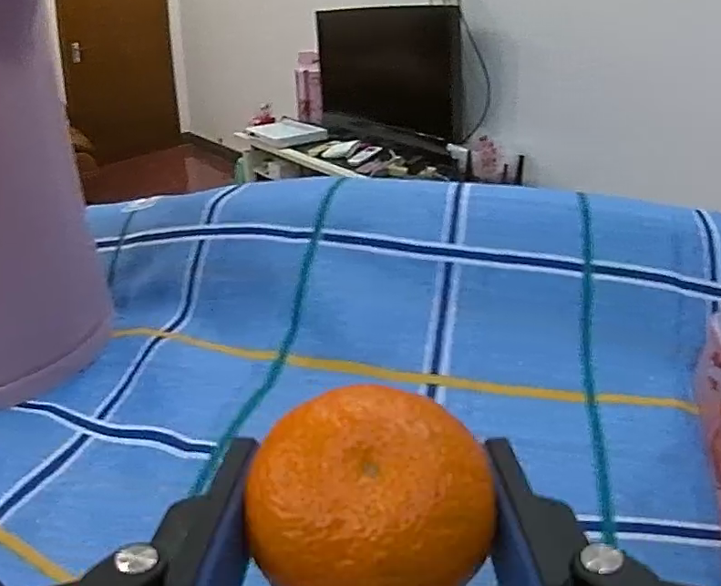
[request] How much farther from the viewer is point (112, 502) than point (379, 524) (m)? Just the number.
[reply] 0.115
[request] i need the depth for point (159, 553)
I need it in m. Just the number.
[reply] 0.075
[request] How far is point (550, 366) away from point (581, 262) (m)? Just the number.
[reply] 0.066
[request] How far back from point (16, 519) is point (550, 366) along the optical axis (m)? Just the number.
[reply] 0.083
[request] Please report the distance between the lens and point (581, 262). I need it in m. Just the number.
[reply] 0.292
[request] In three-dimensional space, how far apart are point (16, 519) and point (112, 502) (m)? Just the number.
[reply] 0.045
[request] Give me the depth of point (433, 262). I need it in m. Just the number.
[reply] 0.309
